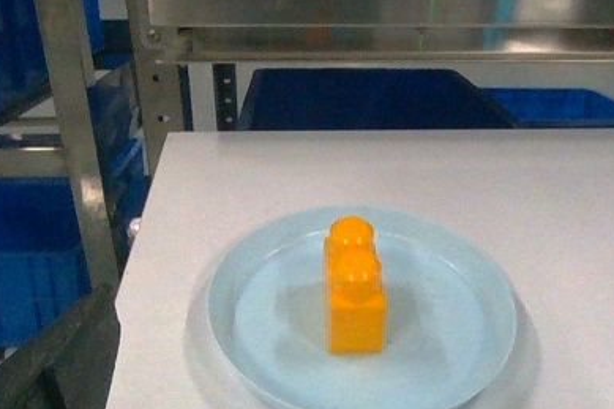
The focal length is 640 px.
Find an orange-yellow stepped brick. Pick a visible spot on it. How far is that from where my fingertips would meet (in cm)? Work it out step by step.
Where the fingertips would meet: at (376, 323), depth ≈ 10.0 cm
Orange-yellow stepped brick: at (354, 270), depth ≈ 33.7 cm
Forward = object depth - fingertip depth = 33.7 - 10.0 = 23.7 cm
Right of the fingertips ≈ 0.9 cm
Down from the fingertips ≈ 2.6 cm
Straight-line distance = sqrt(forward^2 + right^2 + down^2) = sqrt(23.7^2 + 0.9^2 + 2.6^2) = 23.9 cm
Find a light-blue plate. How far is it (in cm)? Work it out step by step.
Position in the image: (452, 315)
Opposite edges: (210, 318), (515, 318)
Span in the image = 515 - 210 = 305 px
Physical span ≈ 17.5 cm
Distance from the camera = focal length * physical span / span in the image = 640 * 17.5 / 305 = 36.7 cm
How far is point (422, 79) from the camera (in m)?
1.142
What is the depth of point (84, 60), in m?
0.675
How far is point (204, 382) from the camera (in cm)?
34.4
